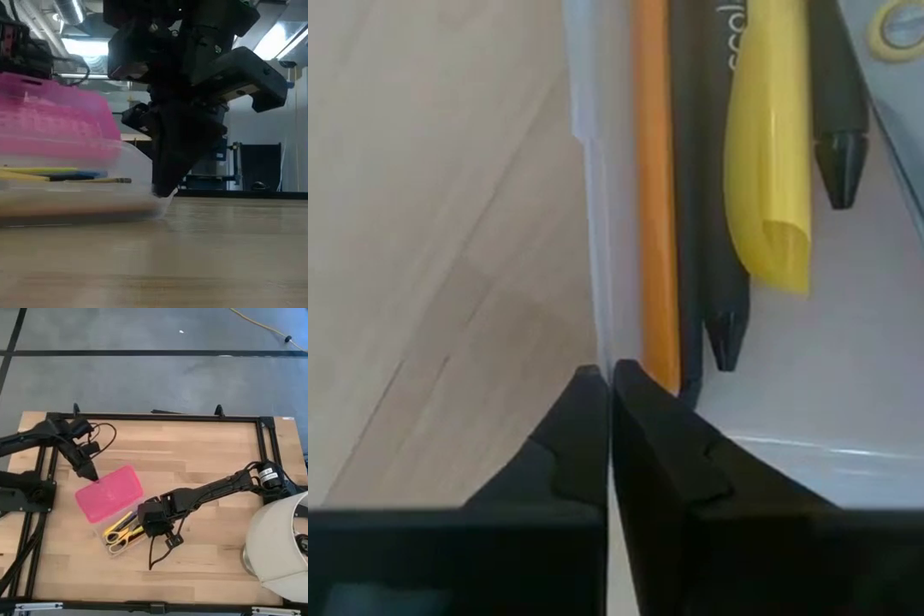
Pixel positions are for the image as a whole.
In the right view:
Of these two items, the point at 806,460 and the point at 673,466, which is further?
the point at 806,460

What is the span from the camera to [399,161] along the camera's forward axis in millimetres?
102

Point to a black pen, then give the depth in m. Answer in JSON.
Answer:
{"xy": [733, 34], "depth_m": 0.104}

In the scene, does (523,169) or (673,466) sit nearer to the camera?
(673,466)

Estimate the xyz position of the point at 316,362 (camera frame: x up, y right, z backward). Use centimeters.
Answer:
(-1.1, -6.0, -10.3)

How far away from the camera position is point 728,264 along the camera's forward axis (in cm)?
10.8

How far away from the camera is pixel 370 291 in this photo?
10.3cm

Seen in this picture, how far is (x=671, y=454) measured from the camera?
0.070 m

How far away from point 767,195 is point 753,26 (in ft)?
0.101

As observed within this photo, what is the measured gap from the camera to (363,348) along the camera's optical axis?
0.104 meters

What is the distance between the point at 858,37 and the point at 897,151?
0.022m

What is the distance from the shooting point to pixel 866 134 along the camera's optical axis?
10.7 cm

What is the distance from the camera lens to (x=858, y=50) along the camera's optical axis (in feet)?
0.337

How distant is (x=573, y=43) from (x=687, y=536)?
88 millimetres

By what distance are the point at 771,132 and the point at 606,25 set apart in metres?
0.037

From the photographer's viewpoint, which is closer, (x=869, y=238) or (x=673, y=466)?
(x=673, y=466)

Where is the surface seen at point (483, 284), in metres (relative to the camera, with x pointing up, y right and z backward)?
(0.005, -0.026, -0.104)

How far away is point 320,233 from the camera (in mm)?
101
